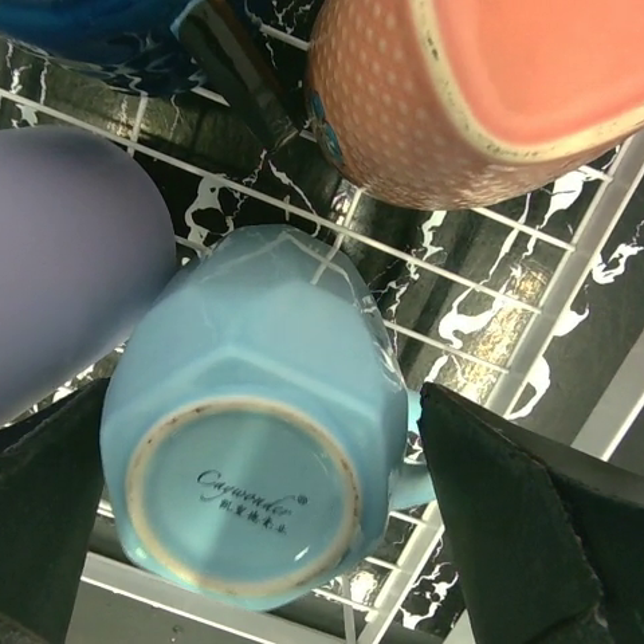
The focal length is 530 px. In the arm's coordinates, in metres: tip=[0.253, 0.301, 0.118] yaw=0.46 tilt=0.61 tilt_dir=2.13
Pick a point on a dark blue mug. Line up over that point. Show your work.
Dark blue mug: at (152, 47)
Spot straight below the gripper: (266, 396)
Gap right in the image ~ -0.025 m
Gap up in the image ~ 0.089 m
Image right, in the arm's axes = (cos(yaw), sin(yaw)) = (cos(0.46), sin(0.46)) = (0.896, 0.444)
Image up, in the arm's axes = (-sin(yaw), cos(yaw)) = (-0.444, 0.896)
Move = gap right * image right + gap up * image up = -0.025 * (0.896, 0.444) + 0.089 * (-0.444, 0.896) = (-0.062, 0.069) m
Goal = tip + move = (0.253, 0.301) + (-0.062, 0.069) = (0.191, 0.370) m
Distance to move = sqrt((-0.062)**2 + 0.069**2) = 0.093 m
Lined up before the move (within 0.02 m)? 0.093 >= 0.02, so no
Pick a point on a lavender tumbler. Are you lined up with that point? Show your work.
Lavender tumbler: at (3, 255)
Spot straight below the gripper: (266, 396)
Gap right in the image ~ -0.050 m
Gap up in the image ~ 0.045 m
Image right, in the arm's axes = (cos(yaw), sin(yaw)) = (cos(0.46), sin(0.46)) = (0.896, 0.444)
Image up, in the arm's axes = (-sin(yaw), cos(yaw)) = (-0.444, 0.896)
Move = gap right * image right + gap up * image up = -0.050 * (0.896, 0.444) + 0.045 * (-0.444, 0.896) = (-0.065, 0.018) m
Goal = tip + move = (0.253, 0.301) + (-0.065, 0.018) = (0.188, 0.319) m
Distance to move = sqrt((-0.065)**2 + 0.018**2) = 0.067 m
Lined up (within 0.02 m)? 0.067 >= 0.02, so no
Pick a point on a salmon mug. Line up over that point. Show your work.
Salmon mug: at (450, 103)
Spot straight below the gripper: (266, 396)
Gap right in the image ~ 0.035 m
Gap up in the image ~ 0.071 m
Image right, in the arm's axes = (cos(yaw), sin(yaw)) = (cos(0.46), sin(0.46)) = (0.896, 0.444)
Image up, in the arm's axes = (-sin(yaw), cos(yaw)) = (-0.444, 0.896)
Move = gap right * image right + gap up * image up = 0.035 * (0.896, 0.444) + 0.071 * (-0.444, 0.896) = (0.000, 0.079) m
Goal = tip + move = (0.253, 0.301) + (0.000, 0.079) = (0.253, 0.380) m
Distance to move = sqrt(0.000**2 + 0.079**2) = 0.079 m
Lined up before the move (within 0.02 m)? 0.079 >= 0.02, so no
